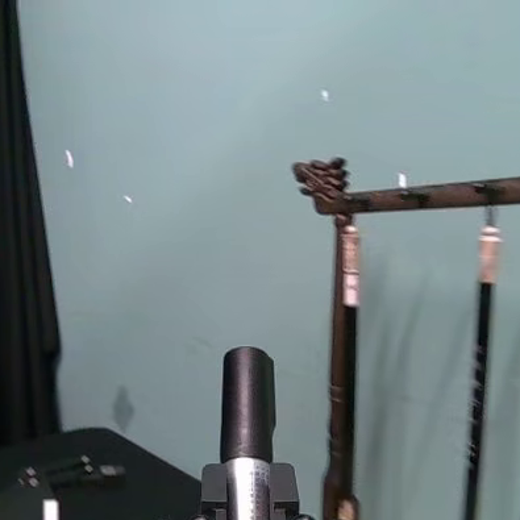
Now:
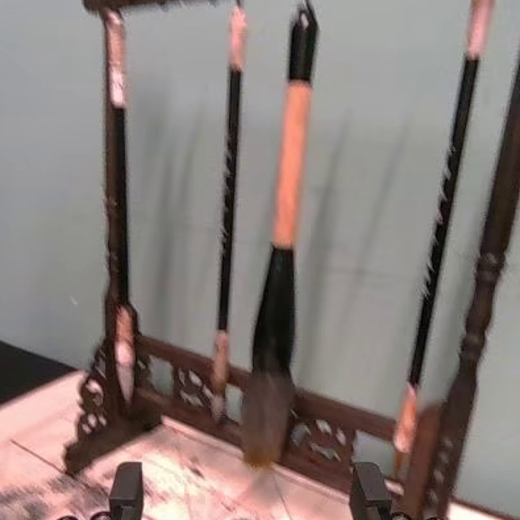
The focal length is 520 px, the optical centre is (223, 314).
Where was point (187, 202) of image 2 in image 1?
[405, 372]
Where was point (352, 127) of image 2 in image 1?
out of view
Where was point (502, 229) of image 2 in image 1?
out of view
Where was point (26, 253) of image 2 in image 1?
hidden
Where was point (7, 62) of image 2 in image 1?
[228, 232]
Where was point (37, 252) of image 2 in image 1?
hidden
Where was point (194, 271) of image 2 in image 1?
[411, 445]
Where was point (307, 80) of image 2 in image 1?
out of view
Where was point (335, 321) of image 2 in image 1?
out of view
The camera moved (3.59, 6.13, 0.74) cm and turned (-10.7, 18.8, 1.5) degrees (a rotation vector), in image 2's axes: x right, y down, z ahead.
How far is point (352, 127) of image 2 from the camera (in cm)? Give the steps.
Same point in image 1: out of view, so can't triangulate
Depth: about 36.8 cm
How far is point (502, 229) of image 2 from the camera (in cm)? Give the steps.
Same point in image 1: out of view, so can't triangulate
Depth: about 22.9 cm
